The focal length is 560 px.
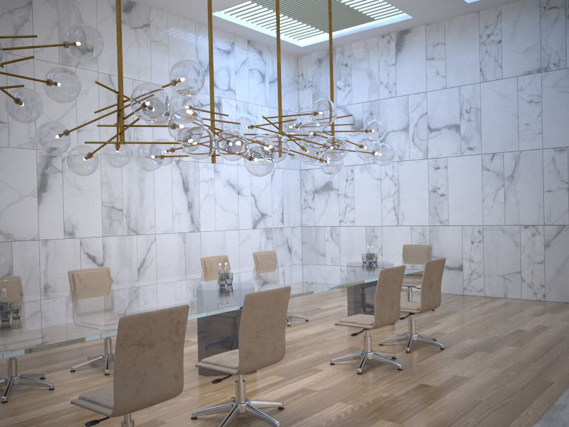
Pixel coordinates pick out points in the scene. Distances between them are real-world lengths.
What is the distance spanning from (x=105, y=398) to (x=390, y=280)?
2.98 meters

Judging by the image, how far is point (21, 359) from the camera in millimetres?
6125

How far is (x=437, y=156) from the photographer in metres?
10.4

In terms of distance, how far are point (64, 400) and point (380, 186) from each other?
305 inches

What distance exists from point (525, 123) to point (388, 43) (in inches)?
123

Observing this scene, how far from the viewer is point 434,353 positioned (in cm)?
599

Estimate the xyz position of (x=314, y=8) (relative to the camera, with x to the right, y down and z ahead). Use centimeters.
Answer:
(53, -357, 981)

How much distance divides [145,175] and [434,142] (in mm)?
5253

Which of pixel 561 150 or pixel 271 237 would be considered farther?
pixel 271 237

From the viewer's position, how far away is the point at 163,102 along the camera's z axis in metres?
4.10

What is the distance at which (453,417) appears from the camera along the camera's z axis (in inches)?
162

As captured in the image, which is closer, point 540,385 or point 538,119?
point 540,385

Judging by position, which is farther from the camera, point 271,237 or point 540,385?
point 271,237

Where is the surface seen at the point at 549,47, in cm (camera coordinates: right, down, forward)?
(429, -270, 916)

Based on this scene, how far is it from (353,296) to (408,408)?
130 inches

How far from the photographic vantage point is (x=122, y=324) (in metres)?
3.03

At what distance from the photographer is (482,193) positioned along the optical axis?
388 inches

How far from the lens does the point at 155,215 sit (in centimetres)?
928

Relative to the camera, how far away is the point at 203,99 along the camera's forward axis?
10.2 m

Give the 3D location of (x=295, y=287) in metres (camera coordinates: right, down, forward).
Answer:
(0.10, 0.70, 5.29)

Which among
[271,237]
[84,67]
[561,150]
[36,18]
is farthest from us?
[271,237]

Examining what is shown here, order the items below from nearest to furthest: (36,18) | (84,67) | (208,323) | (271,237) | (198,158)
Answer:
1. (198,158)
2. (208,323)
3. (36,18)
4. (84,67)
5. (271,237)

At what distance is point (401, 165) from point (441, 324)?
414cm
